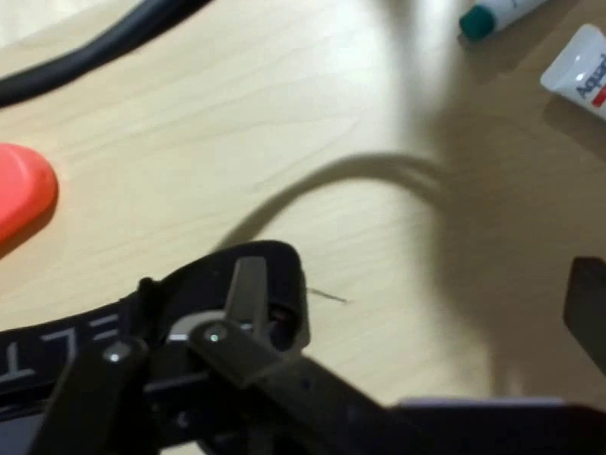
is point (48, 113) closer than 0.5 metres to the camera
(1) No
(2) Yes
(2) Yes
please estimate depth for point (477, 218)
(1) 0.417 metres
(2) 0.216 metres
(2) 0.216 metres
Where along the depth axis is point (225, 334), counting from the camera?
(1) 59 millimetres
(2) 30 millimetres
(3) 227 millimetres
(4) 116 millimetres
(4) 116 millimetres
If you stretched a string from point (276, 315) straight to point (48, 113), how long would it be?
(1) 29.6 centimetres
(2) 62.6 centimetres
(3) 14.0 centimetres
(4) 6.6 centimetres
(3) 14.0 centimetres
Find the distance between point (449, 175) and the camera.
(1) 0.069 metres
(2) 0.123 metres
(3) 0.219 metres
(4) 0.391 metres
(3) 0.219 metres
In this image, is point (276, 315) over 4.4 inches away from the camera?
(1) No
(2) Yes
(2) Yes
